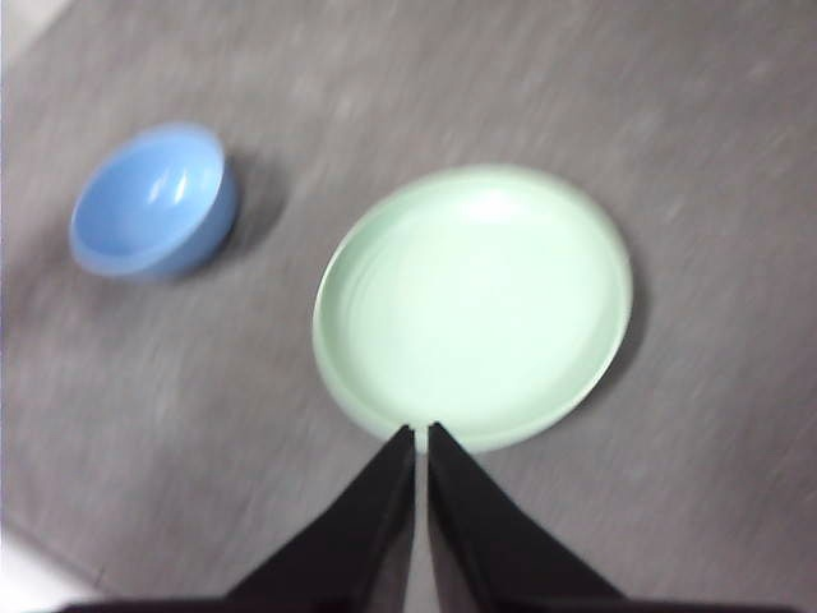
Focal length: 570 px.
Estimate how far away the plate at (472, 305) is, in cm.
36.4
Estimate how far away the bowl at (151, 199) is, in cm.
47.4
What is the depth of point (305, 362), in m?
0.402
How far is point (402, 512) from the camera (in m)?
0.097
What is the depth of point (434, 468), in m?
0.101
